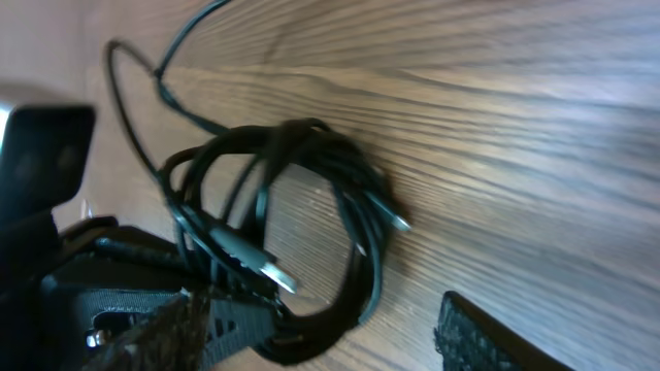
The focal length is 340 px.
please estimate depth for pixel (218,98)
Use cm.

32.5 cm.

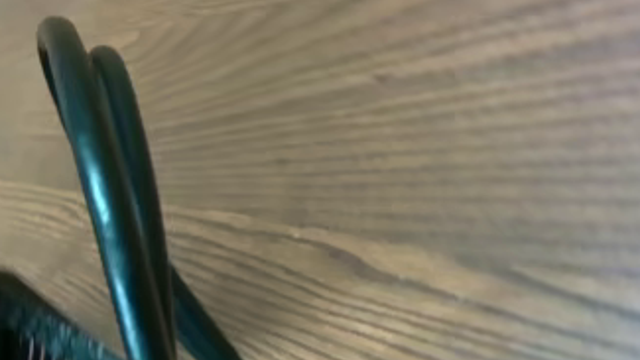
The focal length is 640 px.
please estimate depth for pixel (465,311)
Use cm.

22.3 cm.

